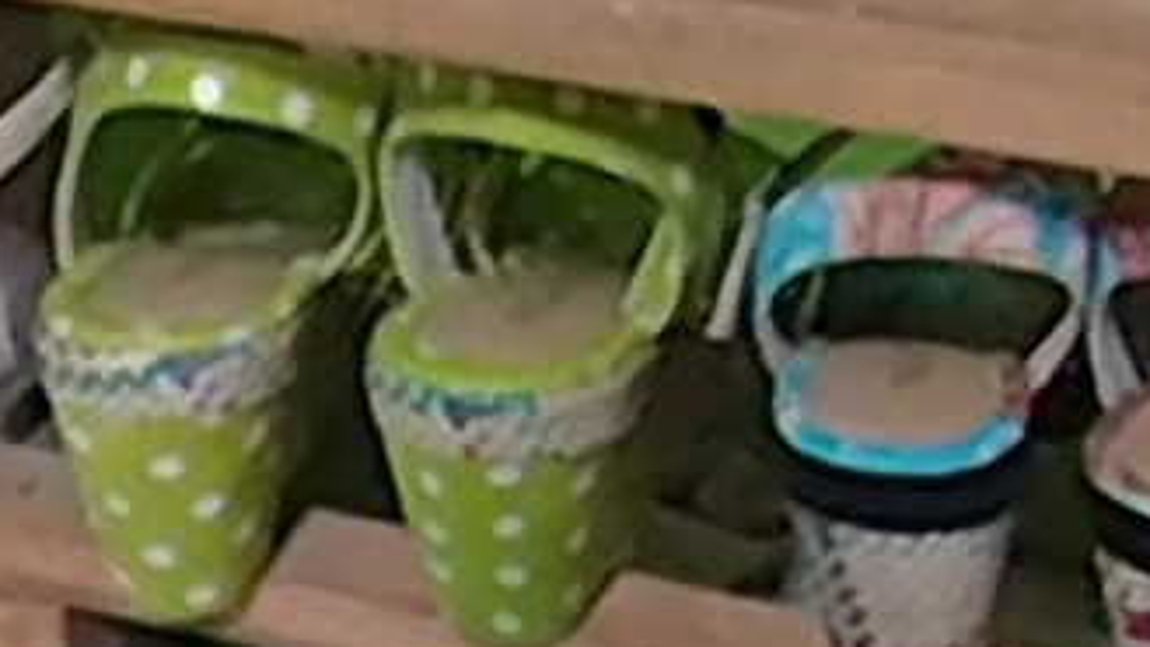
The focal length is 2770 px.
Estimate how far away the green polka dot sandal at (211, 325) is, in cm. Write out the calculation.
Endpoints: (241, 38), (154, 619)
Physical span ≈ 14.1 cm
Apparent span = √((241 − 154)² + (619 − 38)²) = 587 px
Depth = focal length × physical span ÷ apparent span = 2770 × 14.1 ÷ 587 = 66.5 cm
